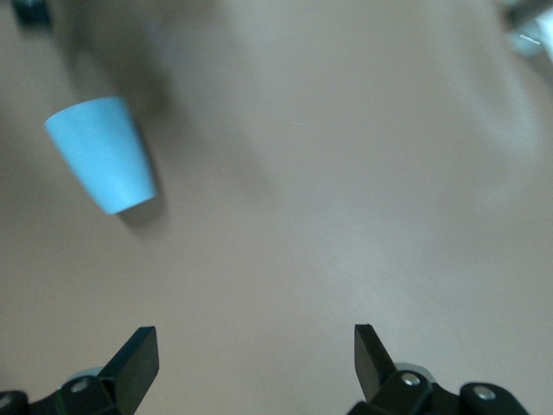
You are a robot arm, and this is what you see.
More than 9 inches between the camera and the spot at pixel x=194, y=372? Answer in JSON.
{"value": true}
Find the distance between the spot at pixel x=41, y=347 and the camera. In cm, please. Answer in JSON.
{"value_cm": 41.4}
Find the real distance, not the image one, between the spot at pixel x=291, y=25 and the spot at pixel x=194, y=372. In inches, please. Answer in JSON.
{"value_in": 16.8}
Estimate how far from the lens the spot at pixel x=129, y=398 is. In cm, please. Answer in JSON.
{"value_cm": 12.0}
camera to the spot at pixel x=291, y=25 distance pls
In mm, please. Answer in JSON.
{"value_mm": 368}
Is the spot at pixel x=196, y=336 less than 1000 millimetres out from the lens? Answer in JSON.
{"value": true}
